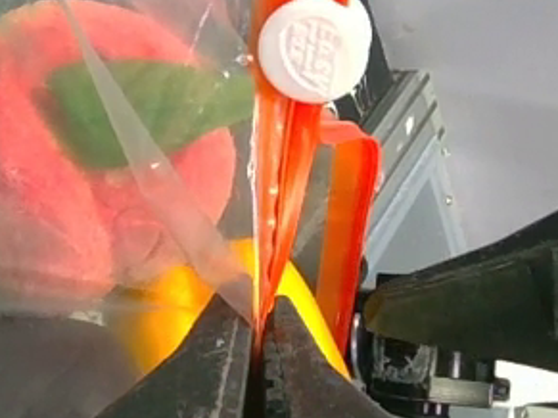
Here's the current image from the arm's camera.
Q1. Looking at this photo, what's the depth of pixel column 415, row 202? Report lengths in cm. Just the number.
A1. 76.1

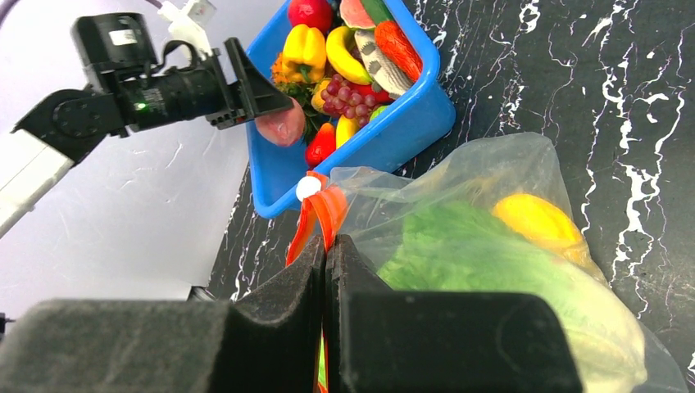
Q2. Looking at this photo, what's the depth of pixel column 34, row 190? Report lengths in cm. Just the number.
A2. 33.3

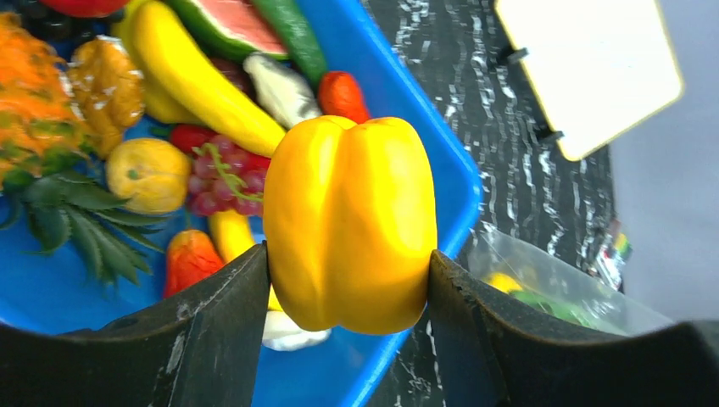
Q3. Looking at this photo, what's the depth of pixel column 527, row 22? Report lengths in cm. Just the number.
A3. 54.1

